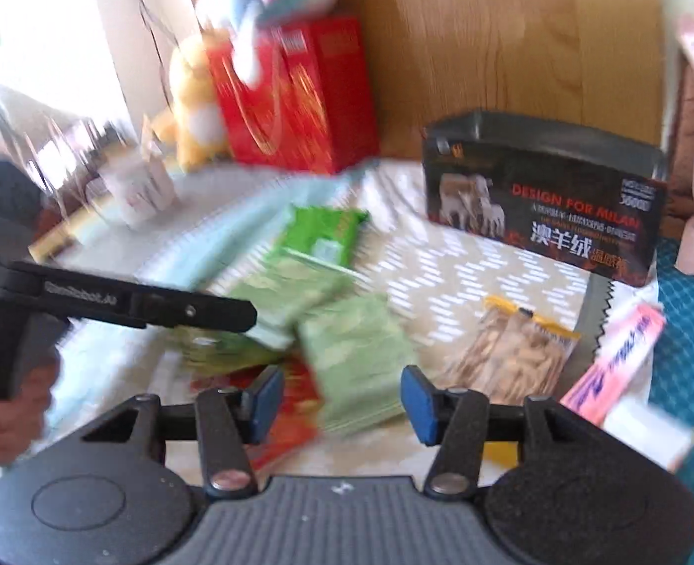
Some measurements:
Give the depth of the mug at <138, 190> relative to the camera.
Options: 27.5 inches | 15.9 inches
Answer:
15.9 inches
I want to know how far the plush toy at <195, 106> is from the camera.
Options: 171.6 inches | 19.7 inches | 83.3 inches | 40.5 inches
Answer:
19.7 inches
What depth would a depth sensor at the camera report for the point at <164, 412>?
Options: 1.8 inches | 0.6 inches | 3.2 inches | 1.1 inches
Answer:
3.2 inches
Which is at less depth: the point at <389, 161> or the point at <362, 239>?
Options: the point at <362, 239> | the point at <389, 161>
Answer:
the point at <362, 239>
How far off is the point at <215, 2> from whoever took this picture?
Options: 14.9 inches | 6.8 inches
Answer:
14.9 inches
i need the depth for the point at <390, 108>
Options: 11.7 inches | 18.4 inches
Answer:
18.4 inches
